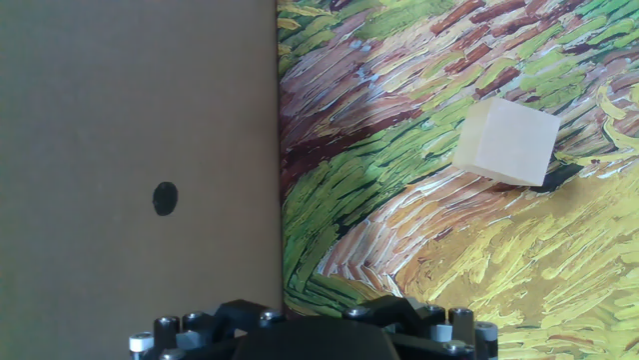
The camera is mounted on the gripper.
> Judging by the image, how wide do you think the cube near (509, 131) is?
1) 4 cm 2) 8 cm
2
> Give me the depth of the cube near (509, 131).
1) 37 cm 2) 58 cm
1
